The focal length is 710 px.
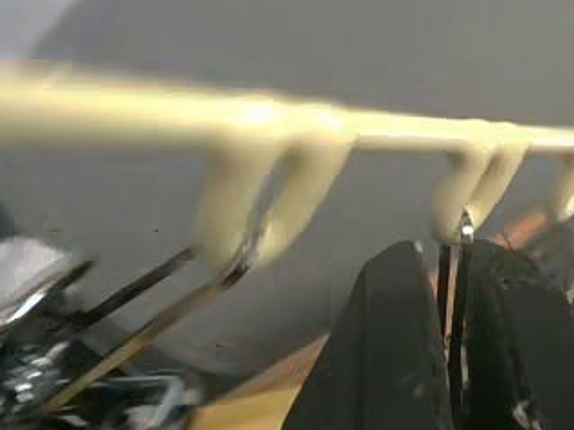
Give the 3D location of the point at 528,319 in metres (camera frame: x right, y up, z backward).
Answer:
(0.025, -0.011, -0.071)

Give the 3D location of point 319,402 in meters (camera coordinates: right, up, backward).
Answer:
(0.003, -0.018, -0.070)

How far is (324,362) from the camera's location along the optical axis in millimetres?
76

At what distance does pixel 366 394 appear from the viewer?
0.217ft

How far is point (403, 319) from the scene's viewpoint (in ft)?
0.246

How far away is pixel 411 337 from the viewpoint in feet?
0.238

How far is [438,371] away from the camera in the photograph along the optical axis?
0.223 feet

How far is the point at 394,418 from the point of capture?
6.3cm

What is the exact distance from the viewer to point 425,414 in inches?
2.49

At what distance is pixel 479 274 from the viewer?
0.080 metres

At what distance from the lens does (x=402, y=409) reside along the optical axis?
6.4 cm
